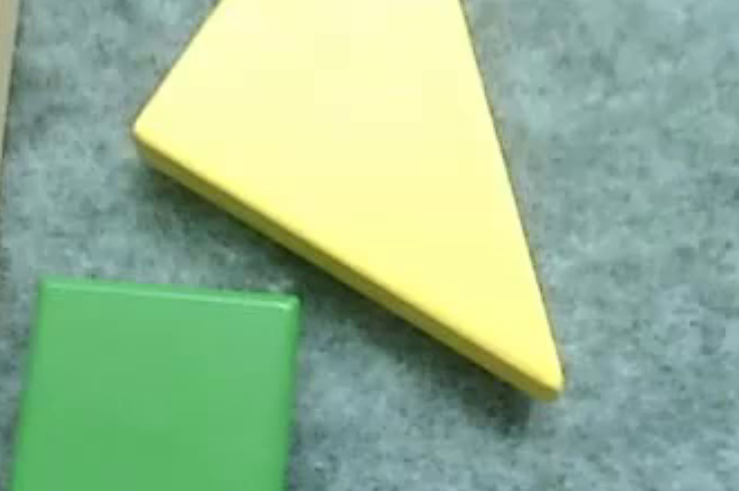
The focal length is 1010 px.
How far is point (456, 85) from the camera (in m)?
0.140
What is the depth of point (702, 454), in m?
0.142
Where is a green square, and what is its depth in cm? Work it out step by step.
Pixel: (157, 402)
Opposite edges: (21, 408), (288, 427)
Size in the image = sqrt((288 - 21)^2 + (427 - 408)^2) = 268 px
Real size: about 3.5 cm
Distance from the camera = focal length * real size / size in the image = 1010 * 3.5 / 268 = 13.2 cm
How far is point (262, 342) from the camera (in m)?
0.133
